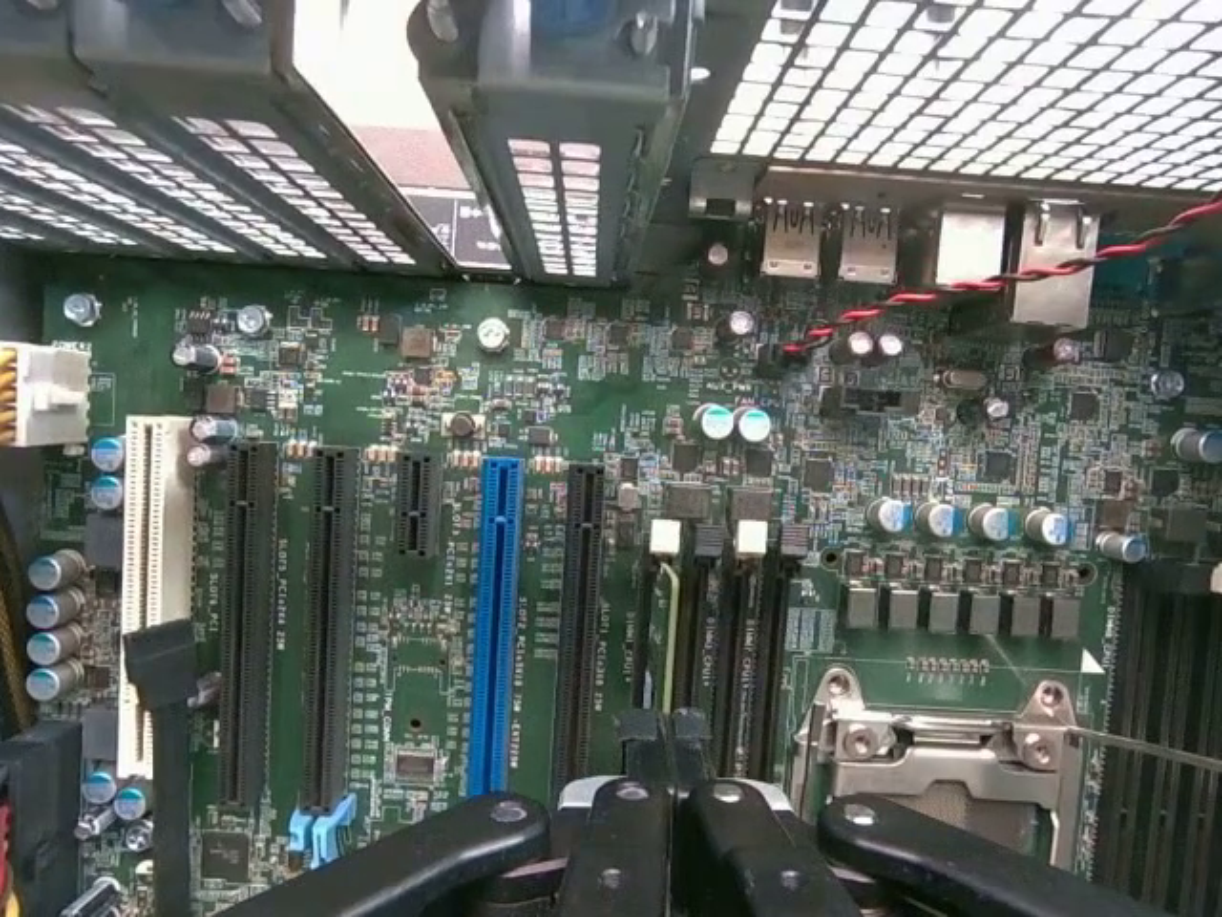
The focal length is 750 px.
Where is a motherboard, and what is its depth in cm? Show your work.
Location: (455, 524)
Endpoints: (46, 586), (1121, 588)
Span in the image = √((1121 − 46)² + (588 − 586)²) = 1075 px
True span ≈ 27.1 cm
Depth = focal length × true span ÷ span in the image = 750 × 27.1 ÷ 1075 = 18.9 cm
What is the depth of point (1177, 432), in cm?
19.3
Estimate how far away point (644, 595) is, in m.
0.190
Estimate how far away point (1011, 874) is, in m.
0.081
